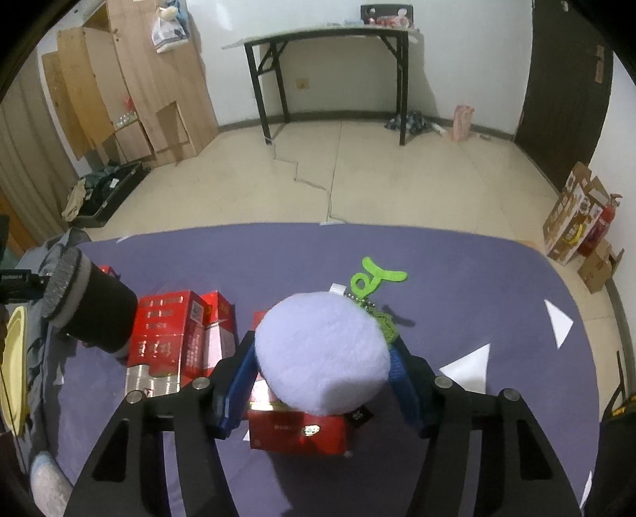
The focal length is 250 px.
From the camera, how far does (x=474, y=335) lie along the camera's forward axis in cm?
16.1

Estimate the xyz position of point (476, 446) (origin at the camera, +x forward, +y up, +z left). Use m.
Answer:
(0.120, -0.117, -0.109)

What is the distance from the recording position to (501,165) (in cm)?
104.2

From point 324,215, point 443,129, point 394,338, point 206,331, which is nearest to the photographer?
point 394,338

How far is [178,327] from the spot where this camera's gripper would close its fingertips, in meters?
0.095

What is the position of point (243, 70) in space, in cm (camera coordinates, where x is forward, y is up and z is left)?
(120.5, 142.6, 53.0)

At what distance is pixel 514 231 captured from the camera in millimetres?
774

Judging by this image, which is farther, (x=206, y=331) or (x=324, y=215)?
(x=324, y=215)

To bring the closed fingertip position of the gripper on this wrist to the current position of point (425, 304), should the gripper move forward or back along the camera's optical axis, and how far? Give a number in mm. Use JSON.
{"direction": "forward", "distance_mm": 52}

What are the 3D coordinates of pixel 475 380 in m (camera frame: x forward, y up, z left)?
(0.143, -0.073, -0.111)

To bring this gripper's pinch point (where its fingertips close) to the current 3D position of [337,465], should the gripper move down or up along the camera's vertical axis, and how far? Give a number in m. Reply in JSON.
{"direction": "down", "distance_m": 0.085}

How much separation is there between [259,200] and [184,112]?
977 millimetres

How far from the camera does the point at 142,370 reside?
129mm

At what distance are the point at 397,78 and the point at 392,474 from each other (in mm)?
1791

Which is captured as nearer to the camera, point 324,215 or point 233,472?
point 233,472

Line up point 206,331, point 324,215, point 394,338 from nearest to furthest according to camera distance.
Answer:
point 394,338 → point 206,331 → point 324,215

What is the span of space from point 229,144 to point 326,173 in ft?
2.717

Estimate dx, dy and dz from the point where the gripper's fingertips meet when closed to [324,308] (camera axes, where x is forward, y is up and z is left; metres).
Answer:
(-0.023, 0.024, 0.000)

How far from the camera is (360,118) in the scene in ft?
4.710

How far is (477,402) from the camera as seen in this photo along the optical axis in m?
0.068

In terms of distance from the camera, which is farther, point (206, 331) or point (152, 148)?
point (152, 148)

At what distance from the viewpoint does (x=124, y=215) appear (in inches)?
46.10

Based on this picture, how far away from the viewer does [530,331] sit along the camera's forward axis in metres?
0.151

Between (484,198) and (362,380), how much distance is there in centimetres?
114.1

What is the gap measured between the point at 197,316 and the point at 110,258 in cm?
24.1

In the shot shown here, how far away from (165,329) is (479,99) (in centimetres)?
199.2

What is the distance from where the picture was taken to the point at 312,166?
1103mm
